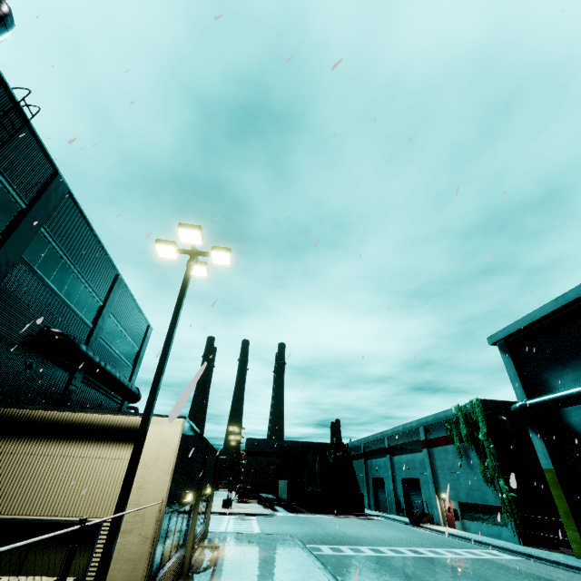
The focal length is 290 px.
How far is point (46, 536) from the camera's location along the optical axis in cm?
297

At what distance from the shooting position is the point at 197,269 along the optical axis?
10.4m

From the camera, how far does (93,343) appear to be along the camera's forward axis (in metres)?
17.7

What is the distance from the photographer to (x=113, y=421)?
8547 millimetres

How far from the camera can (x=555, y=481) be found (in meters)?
20.7

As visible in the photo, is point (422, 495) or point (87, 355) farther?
point (422, 495)

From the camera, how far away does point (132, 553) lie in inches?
274

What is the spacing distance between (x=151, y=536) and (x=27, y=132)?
15.1 meters

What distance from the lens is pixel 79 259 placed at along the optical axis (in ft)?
52.1

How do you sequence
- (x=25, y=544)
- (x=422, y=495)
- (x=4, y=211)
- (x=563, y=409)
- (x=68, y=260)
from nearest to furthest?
(x=25, y=544), (x=4, y=211), (x=68, y=260), (x=563, y=409), (x=422, y=495)

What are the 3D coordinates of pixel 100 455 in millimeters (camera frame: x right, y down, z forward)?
(-5284, 4577, 8070)

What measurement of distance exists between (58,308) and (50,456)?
9252 millimetres

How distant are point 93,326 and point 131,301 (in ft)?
16.9

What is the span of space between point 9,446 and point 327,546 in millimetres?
21324

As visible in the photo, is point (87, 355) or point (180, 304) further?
point (87, 355)

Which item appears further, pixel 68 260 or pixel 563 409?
pixel 563 409

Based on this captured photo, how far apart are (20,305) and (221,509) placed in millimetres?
37532

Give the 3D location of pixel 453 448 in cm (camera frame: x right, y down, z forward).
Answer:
(1759, 1700, 3136)

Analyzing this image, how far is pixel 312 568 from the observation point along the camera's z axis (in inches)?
548

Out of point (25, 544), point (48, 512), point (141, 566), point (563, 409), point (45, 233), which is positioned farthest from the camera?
point (563, 409)

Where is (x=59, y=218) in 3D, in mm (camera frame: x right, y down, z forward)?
(-11165, -3488, 14039)

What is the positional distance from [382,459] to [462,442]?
68.1 feet

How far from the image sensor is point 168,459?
26.4 feet
